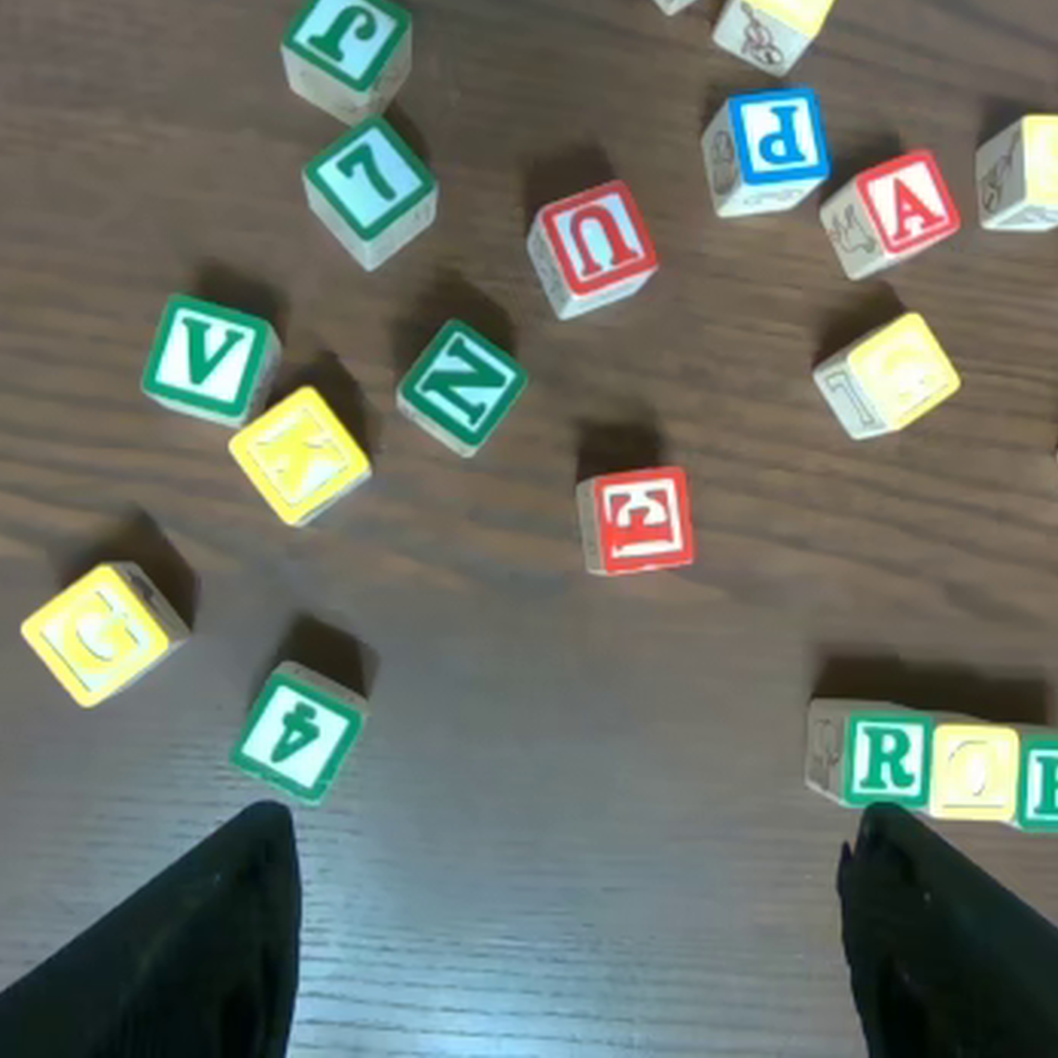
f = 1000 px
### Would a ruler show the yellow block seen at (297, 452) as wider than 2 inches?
no

